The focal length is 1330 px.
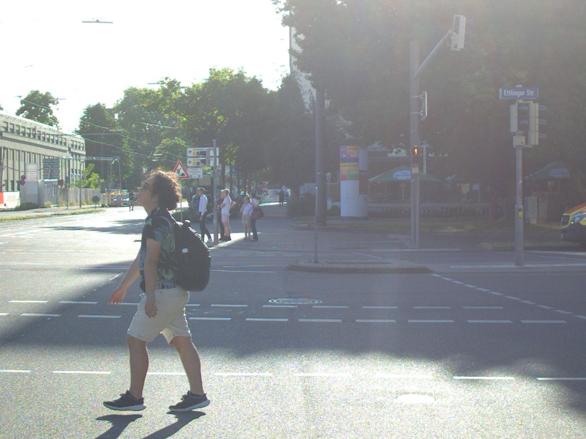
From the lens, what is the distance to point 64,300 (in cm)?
1871

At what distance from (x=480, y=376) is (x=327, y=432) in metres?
3.26

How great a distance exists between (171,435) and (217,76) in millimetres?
68148

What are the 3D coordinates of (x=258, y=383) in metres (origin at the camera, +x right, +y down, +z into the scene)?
(-0.29, 1.36, 11.10)

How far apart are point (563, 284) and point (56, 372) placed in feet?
40.4

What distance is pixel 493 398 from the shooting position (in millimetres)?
10608

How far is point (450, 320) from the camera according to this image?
1690cm

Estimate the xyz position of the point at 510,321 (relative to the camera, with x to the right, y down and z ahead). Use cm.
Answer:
(276, 128, 1687)

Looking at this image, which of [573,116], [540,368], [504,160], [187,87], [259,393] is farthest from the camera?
[187,87]

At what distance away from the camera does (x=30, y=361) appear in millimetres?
12374

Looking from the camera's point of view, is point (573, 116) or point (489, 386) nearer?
point (489, 386)

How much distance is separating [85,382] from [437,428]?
333 centimetres

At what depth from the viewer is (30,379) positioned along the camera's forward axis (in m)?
11.2

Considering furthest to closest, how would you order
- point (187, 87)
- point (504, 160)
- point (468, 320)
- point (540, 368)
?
point (187, 87)
point (504, 160)
point (468, 320)
point (540, 368)

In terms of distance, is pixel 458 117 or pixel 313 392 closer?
pixel 313 392

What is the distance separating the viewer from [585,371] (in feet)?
40.4

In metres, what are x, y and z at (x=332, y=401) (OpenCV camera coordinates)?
(0.30, 1.39, 10.24)

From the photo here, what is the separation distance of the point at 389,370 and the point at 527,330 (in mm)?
4133

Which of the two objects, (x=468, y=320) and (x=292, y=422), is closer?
(x=292, y=422)

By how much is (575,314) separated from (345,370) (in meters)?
6.45

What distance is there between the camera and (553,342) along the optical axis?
47.8ft

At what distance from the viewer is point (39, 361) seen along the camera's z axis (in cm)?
1240

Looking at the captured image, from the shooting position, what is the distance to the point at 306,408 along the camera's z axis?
9829mm
